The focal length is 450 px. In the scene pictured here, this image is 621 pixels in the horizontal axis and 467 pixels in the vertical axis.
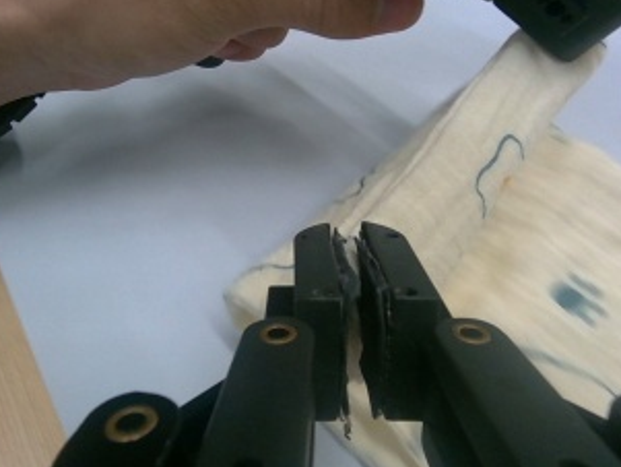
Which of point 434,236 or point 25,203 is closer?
point 434,236

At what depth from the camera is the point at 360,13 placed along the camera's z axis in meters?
0.129

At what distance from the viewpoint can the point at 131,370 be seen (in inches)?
5.88

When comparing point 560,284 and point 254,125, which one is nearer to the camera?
point 560,284

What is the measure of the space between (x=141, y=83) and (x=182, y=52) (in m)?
0.098

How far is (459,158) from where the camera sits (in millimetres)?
138

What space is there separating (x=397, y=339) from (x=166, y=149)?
162mm

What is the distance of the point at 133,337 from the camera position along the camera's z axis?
0.155 m

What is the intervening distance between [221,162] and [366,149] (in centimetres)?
6.5

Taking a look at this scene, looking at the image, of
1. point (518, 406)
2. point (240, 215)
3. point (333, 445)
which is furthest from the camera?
point (240, 215)

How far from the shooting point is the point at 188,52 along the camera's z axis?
0.146m

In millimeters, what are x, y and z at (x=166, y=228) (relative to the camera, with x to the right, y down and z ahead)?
(-58, -2, 181)

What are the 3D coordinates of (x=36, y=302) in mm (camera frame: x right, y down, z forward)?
(-101, 25, 163)

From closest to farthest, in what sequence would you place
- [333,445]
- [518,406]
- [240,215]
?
[518,406], [333,445], [240,215]

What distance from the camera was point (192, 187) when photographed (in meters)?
0.192

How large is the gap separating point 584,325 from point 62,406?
0.571 ft

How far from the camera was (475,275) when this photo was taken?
16.3 cm

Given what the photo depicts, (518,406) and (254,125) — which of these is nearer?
(518,406)

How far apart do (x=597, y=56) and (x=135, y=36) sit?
0.525ft

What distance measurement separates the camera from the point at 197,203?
7.37 inches

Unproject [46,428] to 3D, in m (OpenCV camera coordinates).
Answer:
(-0.089, 0.066, 0.150)

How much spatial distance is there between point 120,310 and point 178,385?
37 millimetres

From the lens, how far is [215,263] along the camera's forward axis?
0.171 meters
